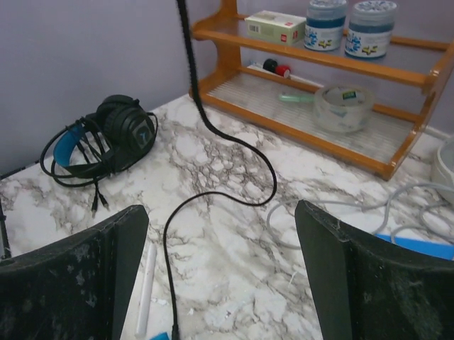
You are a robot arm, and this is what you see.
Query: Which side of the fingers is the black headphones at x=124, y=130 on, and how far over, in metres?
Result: left 0.185
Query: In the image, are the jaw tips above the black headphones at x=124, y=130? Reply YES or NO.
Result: NO
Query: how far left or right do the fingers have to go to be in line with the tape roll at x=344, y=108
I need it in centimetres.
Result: right 22.0
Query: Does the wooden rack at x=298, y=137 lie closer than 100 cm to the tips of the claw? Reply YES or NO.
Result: YES
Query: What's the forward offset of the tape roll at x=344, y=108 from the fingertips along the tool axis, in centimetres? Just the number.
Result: 33.8
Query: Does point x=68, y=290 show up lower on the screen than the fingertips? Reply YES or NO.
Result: YES
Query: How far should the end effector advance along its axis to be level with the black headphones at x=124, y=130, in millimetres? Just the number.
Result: 307
